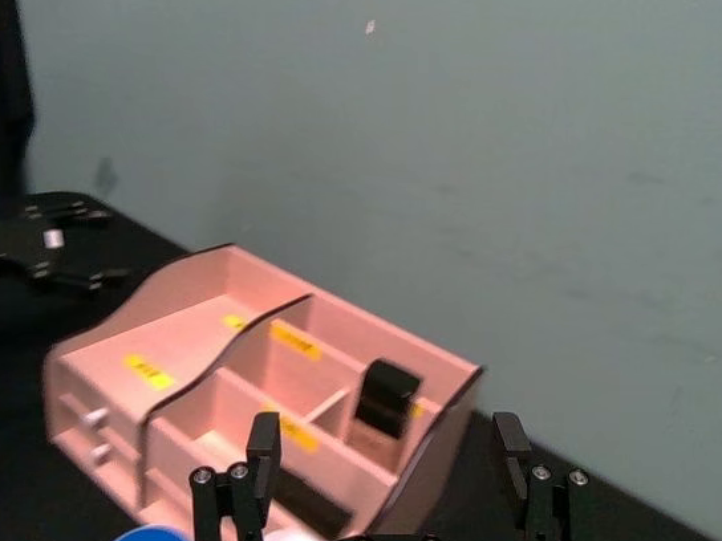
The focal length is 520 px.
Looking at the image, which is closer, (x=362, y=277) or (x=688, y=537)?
(x=688, y=537)

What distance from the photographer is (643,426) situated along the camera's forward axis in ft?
1.644

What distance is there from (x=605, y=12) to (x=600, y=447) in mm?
411

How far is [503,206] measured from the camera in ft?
1.714

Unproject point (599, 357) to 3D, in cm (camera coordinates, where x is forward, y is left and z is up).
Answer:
(50.7, -23.2, -8.5)

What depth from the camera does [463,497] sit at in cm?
46.1

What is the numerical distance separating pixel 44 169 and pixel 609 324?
1.016 meters

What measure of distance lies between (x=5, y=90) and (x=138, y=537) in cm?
92.4

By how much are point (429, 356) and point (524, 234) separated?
0.590 ft

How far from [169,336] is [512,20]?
16.56 inches

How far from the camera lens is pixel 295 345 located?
0.425m

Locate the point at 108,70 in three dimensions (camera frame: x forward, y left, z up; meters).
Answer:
(0.818, 0.400, 0.317)

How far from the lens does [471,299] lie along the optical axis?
56.7cm

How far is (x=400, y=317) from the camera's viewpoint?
2.051ft

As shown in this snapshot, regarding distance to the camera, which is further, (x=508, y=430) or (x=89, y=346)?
(x=89, y=346)

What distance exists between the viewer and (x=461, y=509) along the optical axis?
0.448 m

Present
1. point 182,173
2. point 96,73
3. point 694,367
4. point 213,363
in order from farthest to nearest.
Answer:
point 96,73 > point 182,173 > point 694,367 > point 213,363

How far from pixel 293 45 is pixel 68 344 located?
41.4 centimetres

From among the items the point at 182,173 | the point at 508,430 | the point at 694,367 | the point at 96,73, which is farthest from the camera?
the point at 96,73

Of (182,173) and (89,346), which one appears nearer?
(89,346)

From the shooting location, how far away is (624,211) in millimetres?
463

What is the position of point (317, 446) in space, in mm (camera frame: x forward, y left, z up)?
(352, 29, -118)

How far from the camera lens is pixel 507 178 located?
0.514 metres
